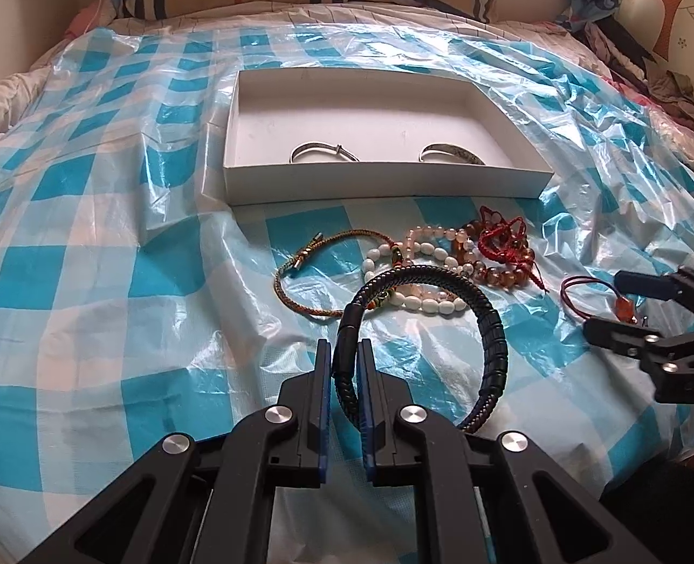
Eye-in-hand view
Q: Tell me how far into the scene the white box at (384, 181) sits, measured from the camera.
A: 23.6 centimeters
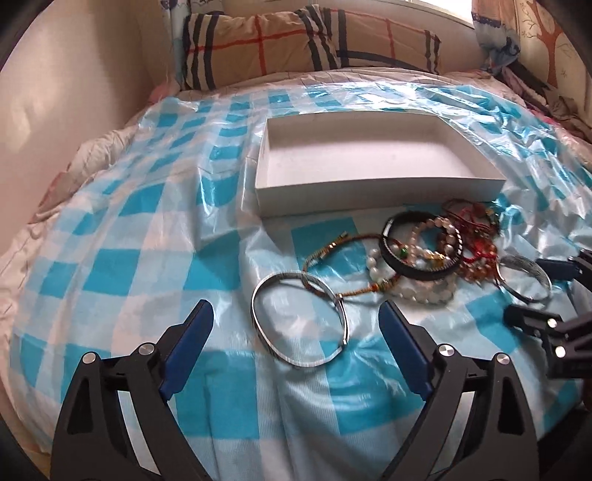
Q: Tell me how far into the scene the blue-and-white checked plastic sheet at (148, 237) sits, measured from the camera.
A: 20.6 centimeters
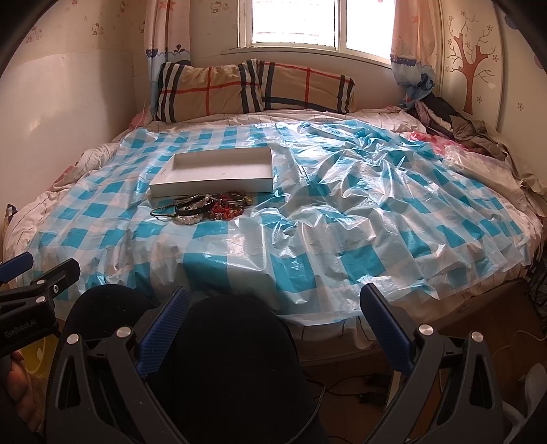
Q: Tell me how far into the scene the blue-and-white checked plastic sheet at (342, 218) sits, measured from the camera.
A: 34.9 centimeters
